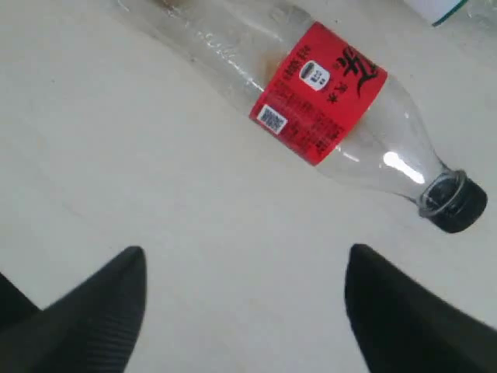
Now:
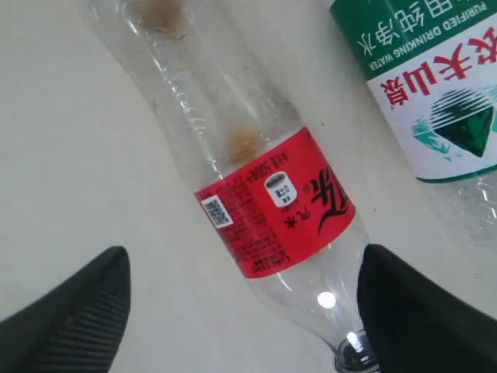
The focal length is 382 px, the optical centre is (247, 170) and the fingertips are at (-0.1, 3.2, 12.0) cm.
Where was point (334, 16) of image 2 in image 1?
out of view
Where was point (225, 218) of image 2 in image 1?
[280, 120]
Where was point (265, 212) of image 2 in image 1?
[309, 99]
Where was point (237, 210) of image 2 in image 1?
[286, 108]
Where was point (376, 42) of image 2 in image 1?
out of view
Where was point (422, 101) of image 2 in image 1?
out of view
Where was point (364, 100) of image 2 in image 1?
out of view
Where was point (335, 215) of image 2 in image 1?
[369, 79]
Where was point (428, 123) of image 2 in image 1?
out of view
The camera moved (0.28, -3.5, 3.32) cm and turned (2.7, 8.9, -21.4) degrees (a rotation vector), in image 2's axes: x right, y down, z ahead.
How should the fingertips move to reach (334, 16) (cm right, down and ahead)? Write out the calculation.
In image 1: out of view, so can't triangulate
Depth by eye ≈ 18.1 cm
Right of the camera = (x - centre x) * depth / focal length = (334 - 247) * 18.1 / 382 = 4.1 cm
Down from the camera = (y - centre y) * depth / focal length = (16 - 170) * 18.1 / 382 = -7.3 cm
From the fingertips = (right, down, depth) - fingertips = (4.1, -7.3, 18.1) - (-0.1, 3.2, 12.0) = (4.2, -10.5, 6.1) cm
Between the fingers? no
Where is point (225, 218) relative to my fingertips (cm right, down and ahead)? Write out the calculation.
In image 1: (280, 120)
Lens distortion: small
Without the rotation = (280, 120) rotated by (-2.7, -8.9, 21.4) degrees = (234, 142)
Shift in y = 142 - 218 = -76 px
Pixels from centre = 142 - 170 = -28 px
Depth = (focal length * move down - pixels from centre * move ahead) / shift = (382 * (-3.5) - (-28) * 3.32) / (-76) = (-1337 - (-92.96)) / (-76) = -1244.04 / (-76) = 16.4 cm
Right of the camera = (x - centre x) * depth / focal length = (225 - 247) * 16.4 / 382 = -0.9 cm
Down from the camera = (y - centre y) * depth / focal length = (218 - 170) * 16.4 / 382 = 2.1 cm
From the fingertips = (right, down, depth) - fingertips = (-0.9, 2.1, 16.4) - (-0.1, 3.2, 12.0) = (-0.8, -1.1, 4.4) cm
Between the fingers? no
